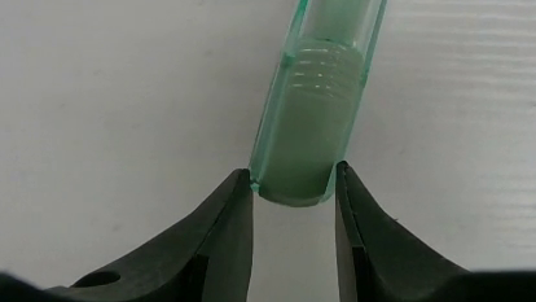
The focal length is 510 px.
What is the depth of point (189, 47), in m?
0.182
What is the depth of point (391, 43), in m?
0.171
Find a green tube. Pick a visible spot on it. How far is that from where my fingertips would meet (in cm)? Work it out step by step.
Where the fingertips would meet: pixel (295, 179), depth ≈ 14.9 cm
Green tube: pixel (330, 96), depth ≈ 13.9 cm
Forward = object depth - fingertip depth = 13.9 - 14.9 = -1.0 cm
Right of the fingertips ≈ 1.0 cm
Down from the fingertips ≈ -2.4 cm
Total distance = sqrt(forward^2 + right^2 + down^2) = sqrt((-1.0)^2 + 1.0^2 + (-2.4)^2) = 2.8 cm
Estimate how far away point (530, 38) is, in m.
0.163
